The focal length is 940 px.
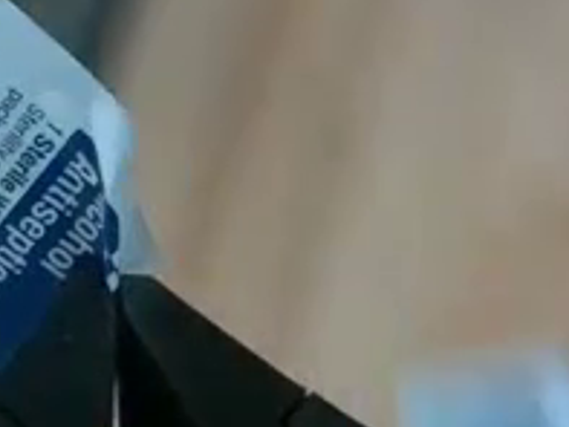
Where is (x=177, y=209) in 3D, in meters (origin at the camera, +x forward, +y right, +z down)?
(0.380, -0.043, -0.002)

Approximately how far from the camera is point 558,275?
0.989ft

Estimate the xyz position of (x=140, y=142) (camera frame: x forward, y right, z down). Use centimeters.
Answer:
(40.6, -6.3, -3.1)

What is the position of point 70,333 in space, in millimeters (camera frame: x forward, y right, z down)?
(86, -20, 11)

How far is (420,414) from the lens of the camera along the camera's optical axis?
300 millimetres

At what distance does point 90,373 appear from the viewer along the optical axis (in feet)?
0.256

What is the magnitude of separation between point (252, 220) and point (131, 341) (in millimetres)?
273

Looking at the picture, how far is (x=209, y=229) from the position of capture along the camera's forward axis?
368 millimetres

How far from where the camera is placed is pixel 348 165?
0.351 metres

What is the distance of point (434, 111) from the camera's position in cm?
34.5

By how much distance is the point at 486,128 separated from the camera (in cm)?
33.2

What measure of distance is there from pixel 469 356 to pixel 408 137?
0.081 m

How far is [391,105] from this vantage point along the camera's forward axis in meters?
0.354

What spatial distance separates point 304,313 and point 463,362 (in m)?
0.056

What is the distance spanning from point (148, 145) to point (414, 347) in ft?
0.490

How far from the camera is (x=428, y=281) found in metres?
0.319
